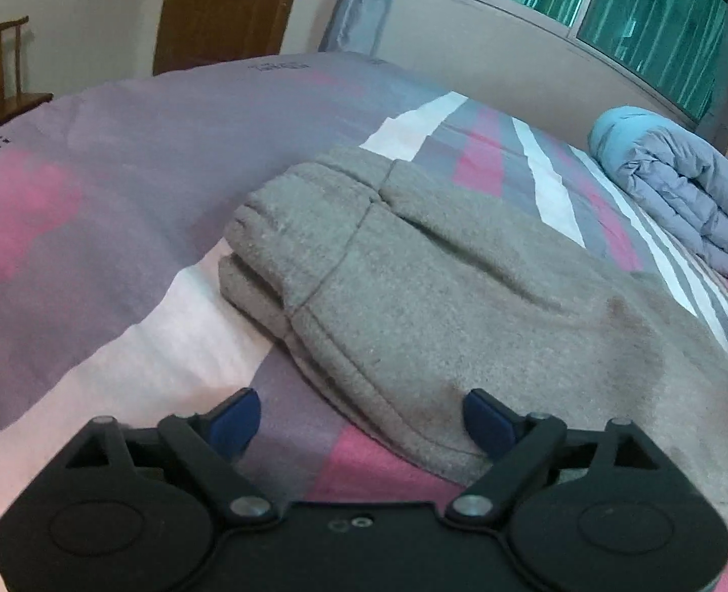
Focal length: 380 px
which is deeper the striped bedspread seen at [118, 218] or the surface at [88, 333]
I think the striped bedspread seen at [118, 218].
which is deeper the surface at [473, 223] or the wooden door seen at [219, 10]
I think the wooden door seen at [219, 10].
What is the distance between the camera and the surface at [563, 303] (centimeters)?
I'd estimate 19.5 cm.
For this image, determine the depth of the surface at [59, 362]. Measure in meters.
Its depth is about 0.100 m.
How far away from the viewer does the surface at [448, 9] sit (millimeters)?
It's 1181 mm away.
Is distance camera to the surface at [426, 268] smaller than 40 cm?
yes
